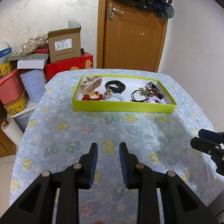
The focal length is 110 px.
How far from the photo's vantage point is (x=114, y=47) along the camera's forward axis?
91.2cm

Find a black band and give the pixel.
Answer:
(115, 86)

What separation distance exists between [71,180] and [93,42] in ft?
3.46

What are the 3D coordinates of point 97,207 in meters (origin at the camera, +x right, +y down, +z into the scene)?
(-0.020, 0.141, 0.108)

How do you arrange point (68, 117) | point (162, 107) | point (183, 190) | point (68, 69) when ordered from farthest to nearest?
point (68, 69) > point (162, 107) > point (68, 117) > point (183, 190)

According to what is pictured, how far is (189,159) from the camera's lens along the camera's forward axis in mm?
173

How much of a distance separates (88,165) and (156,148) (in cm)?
16.2

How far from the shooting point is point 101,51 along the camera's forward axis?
2.992 ft

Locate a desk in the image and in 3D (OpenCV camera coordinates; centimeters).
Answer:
(68, 131), at (-9.3, 4.0, 20.8)

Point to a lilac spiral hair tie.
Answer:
(156,99)

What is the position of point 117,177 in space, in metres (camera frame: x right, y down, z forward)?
(0.010, 0.107, 0.149)

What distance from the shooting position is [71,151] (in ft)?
0.58

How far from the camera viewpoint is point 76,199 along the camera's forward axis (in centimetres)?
4.5

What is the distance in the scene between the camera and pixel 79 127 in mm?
218

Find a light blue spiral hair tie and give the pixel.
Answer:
[115,98]

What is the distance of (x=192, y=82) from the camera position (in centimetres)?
96.5

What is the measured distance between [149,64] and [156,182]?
4.812 ft

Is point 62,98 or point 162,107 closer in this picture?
point 162,107

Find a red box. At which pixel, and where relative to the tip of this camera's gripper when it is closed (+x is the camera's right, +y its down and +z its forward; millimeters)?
(68, 66), offset (-331, -405, 596)

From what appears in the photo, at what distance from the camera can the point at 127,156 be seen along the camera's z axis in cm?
9.0

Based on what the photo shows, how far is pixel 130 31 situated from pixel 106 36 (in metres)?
0.28

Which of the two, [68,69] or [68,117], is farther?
[68,69]

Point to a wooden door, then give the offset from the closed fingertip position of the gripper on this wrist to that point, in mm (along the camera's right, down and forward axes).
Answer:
(133, 36), offset (242, -847, 767)
